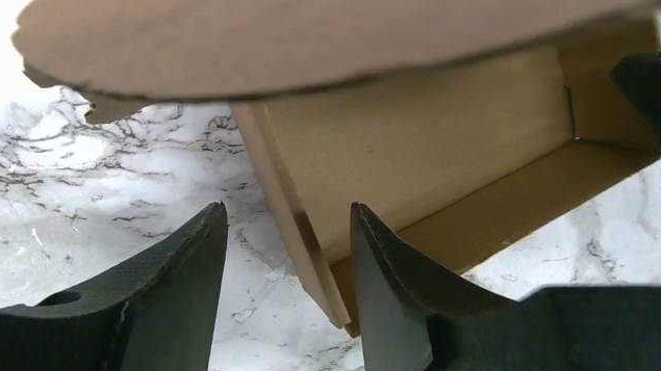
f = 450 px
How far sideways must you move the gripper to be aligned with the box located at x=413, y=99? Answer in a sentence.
Laterally, the box located at x=413, y=99 lies away from the gripper tips by 5.8 centimeters right.
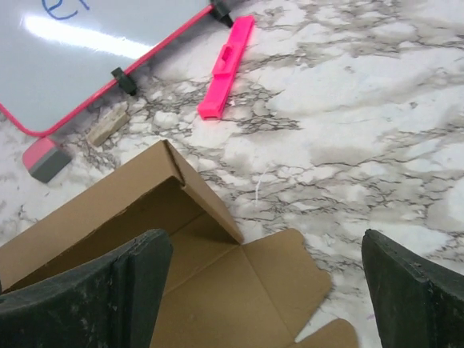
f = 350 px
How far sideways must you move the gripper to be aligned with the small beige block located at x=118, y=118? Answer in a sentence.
Laterally, the small beige block located at x=118, y=118 lies away from the gripper tips by 18.2 centimeters left.
